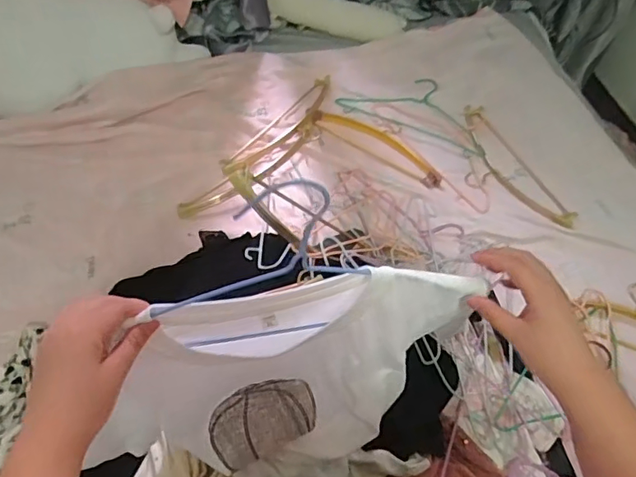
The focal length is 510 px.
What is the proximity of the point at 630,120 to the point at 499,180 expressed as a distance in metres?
0.854

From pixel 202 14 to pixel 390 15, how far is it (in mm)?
488

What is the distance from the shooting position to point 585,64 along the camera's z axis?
164.4 centimetres

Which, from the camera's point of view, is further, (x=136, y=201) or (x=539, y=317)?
(x=136, y=201)

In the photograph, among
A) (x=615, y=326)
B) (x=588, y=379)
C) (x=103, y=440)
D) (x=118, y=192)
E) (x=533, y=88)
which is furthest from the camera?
(x=533, y=88)

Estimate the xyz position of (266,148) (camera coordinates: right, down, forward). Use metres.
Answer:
(-0.120, -0.208, 1.182)

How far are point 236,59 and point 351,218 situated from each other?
518 millimetres

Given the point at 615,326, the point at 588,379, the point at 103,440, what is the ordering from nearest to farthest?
the point at 588,379 → the point at 103,440 → the point at 615,326

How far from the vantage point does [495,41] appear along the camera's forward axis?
1288mm

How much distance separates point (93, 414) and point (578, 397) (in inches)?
14.17

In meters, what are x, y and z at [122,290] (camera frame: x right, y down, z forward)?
(-0.359, 0.096, 0.940)

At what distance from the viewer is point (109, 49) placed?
1.164 metres

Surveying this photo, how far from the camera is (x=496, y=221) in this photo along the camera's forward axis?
3.518 feet

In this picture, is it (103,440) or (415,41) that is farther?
(415,41)

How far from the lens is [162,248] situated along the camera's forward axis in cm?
100.6

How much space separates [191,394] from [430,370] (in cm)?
41.3

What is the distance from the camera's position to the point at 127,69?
3.908 ft

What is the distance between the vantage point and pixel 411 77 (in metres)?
1.286

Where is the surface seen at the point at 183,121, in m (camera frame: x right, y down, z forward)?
(-0.307, -0.268, 1.168)

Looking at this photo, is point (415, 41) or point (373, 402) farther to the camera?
point (415, 41)

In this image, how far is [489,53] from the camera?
127.7 centimetres

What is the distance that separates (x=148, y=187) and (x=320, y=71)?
517mm

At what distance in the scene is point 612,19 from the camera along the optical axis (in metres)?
1.518
